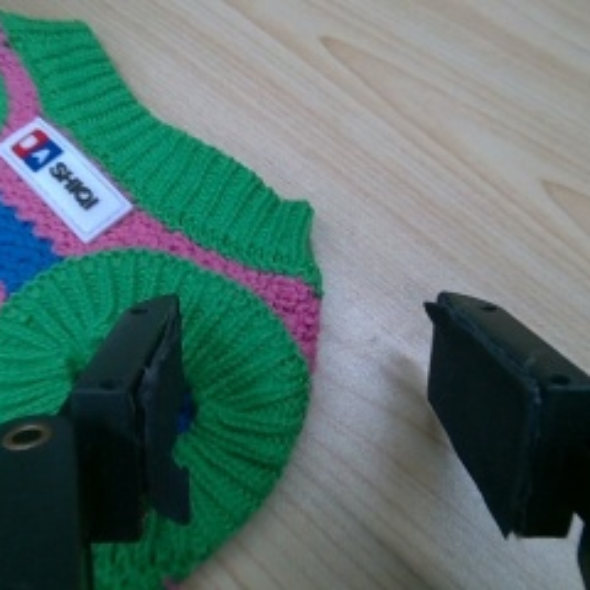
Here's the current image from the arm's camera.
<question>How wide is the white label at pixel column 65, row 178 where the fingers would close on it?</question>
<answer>roughly 1.4 centimetres</answer>
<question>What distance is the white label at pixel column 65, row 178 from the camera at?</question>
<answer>Depth: 11.5 centimetres.</answer>
